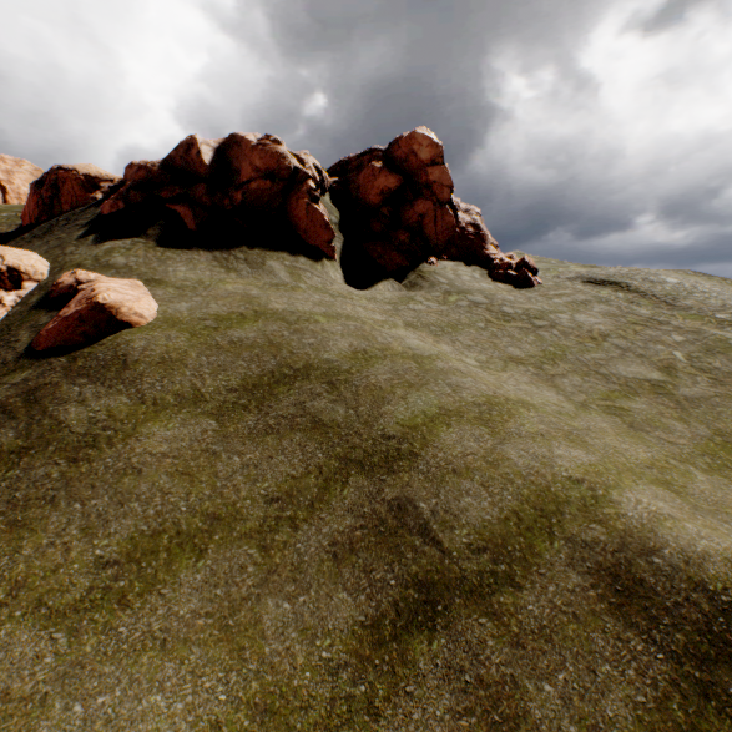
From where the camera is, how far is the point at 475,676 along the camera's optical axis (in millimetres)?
5975

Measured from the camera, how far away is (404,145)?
1026 inches

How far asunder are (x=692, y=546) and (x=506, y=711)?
4.57 meters

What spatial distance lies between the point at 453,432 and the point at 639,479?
4547mm

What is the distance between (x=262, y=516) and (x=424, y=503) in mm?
3341

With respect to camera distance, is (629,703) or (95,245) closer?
(629,703)

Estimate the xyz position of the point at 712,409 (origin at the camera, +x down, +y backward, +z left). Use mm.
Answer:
(1559, -13867, -12344)

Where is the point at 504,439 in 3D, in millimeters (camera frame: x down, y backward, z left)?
(1855, -9912, -3489)

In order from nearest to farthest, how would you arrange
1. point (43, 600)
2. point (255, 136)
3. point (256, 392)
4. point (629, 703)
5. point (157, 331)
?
1. point (629, 703)
2. point (43, 600)
3. point (256, 392)
4. point (157, 331)
5. point (255, 136)

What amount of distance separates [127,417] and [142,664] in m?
5.30

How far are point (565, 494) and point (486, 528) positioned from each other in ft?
6.79

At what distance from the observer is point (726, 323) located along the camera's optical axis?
31241 mm

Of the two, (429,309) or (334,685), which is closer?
(334,685)

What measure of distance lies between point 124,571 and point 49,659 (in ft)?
4.58

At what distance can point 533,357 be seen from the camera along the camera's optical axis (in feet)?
53.7

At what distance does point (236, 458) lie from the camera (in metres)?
9.17

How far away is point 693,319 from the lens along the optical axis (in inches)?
1285

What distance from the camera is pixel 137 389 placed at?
33.3 feet

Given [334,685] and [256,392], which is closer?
[334,685]

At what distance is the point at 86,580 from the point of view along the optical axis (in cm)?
689

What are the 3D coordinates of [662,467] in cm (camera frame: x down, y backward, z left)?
(272, -1049, -799)

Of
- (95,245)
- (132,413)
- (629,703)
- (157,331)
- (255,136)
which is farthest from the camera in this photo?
(255,136)

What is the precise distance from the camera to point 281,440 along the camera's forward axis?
31.8 feet
